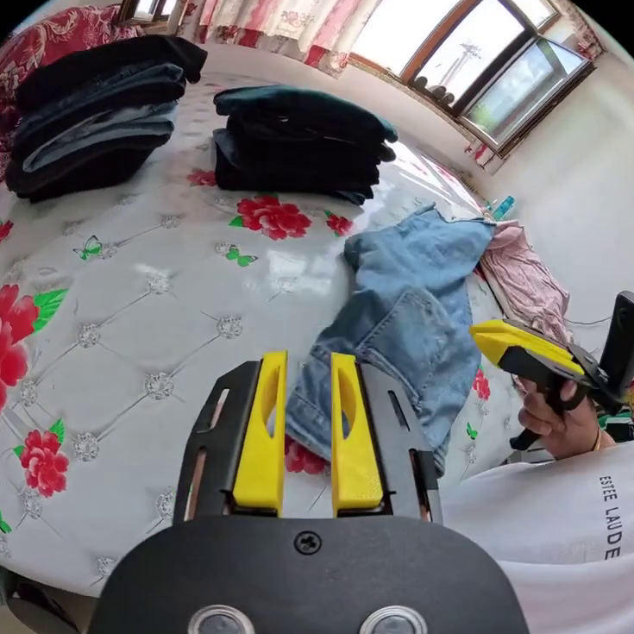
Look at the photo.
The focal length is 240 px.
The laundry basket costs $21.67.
Depth to point (360, 141), please. (in inches) No need to be exact. Answer in JSON. -> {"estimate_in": 22}
Which of the two, the point at (154, 297) or point (124, 473), is further from the camera? Answer in JSON. -> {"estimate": "point at (154, 297)"}
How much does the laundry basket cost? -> $21.67
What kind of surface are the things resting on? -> They are on a white surface covered with a pattern of red flowers and green butterflies.
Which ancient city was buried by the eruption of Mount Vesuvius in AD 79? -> Pompeii
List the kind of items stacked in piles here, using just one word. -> Clothes
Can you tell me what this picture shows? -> A black and yellow gripper reaches toward a piece of blue denim clothing, with two stacks of folded clothes behind it and a person holding a similar gripper on the right.
